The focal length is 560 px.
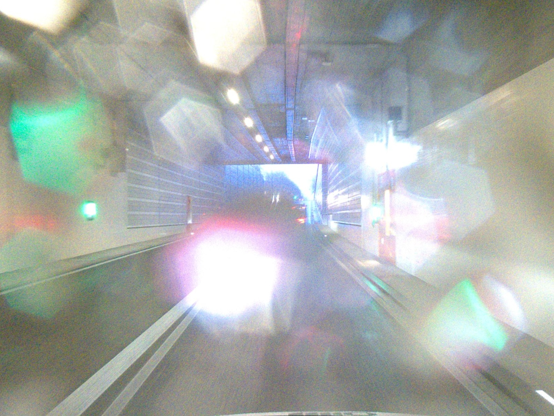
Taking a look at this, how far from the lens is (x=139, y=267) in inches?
545

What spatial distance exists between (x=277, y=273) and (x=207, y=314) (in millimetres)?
4791

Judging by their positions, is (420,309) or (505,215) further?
(420,309)

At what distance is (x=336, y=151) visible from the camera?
32.7 m

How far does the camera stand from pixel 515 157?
6.98 m

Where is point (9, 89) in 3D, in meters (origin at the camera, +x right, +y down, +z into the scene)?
(-5.81, -2.45, 12.43)

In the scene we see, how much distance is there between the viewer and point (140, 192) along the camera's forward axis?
74.0 feet

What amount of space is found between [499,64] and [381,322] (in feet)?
12.1

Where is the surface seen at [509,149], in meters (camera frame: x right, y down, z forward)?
(3.06, -0.73, 7.21)

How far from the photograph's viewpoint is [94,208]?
17339mm

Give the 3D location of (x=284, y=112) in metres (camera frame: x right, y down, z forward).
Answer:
(0.31, -3.66, 22.52)

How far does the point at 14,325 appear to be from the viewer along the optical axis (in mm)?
7327

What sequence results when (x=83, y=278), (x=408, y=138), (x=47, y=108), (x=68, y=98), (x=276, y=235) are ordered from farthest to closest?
(x=276, y=235), (x=68, y=98), (x=47, y=108), (x=408, y=138), (x=83, y=278)

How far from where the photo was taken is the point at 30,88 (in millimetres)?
13538

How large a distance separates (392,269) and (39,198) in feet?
28.4

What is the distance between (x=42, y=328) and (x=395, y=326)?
4.44 m

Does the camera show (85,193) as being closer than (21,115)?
No

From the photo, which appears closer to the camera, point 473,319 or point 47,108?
point 473,319

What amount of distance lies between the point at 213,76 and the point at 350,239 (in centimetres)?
1122

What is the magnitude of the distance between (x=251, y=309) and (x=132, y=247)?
12114 mm

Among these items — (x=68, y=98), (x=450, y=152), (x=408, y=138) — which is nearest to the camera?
(x=450, y=152)

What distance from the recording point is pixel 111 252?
17.9m

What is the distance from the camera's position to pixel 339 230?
31.8 m
